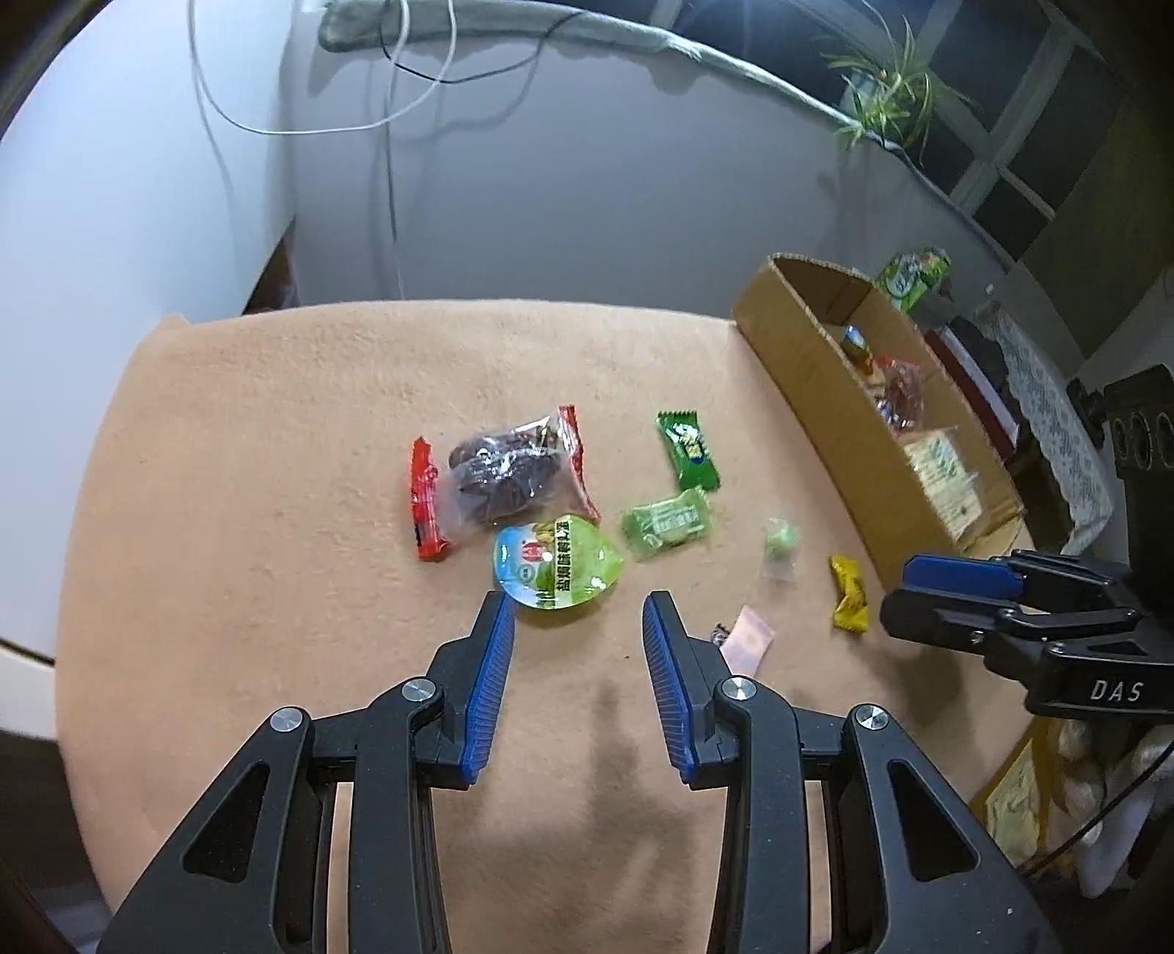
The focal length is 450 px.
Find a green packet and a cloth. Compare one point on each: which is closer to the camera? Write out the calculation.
Green packet: at (552, 564), depth ≈ 17.3 cm
Cloth: at (242, 568), depth ≈ 15.1 cm
Compare the depths: 15.1 < 17.3
Closer: cloth
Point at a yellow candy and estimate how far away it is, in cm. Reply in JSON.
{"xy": [850, 617], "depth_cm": 21.0}
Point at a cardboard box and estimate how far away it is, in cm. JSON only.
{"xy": [784, 310], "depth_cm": 26.1}
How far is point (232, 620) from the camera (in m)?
0.139
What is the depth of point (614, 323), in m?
0.277
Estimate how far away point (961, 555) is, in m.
0.176
